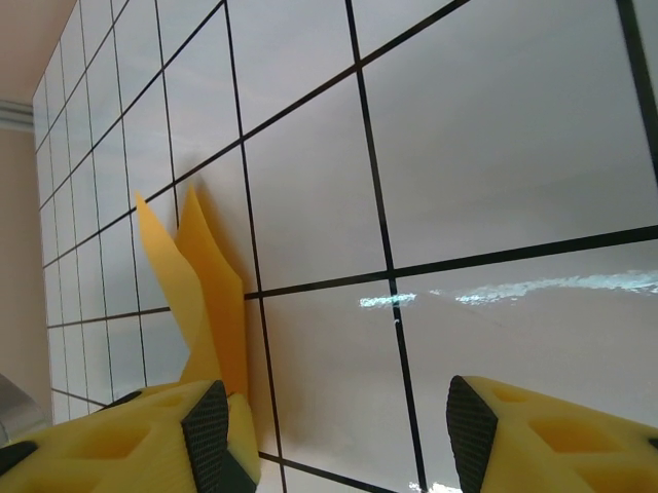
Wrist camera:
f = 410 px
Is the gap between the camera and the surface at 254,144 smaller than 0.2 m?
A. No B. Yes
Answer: A. No
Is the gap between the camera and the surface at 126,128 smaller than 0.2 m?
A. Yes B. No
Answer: B. No
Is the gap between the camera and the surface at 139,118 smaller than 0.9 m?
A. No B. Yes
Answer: B. Yes
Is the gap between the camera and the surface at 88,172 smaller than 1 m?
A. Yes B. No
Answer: A. Yes
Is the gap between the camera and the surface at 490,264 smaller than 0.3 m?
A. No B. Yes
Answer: B. Yes
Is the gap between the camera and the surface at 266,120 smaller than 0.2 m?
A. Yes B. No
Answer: B. No
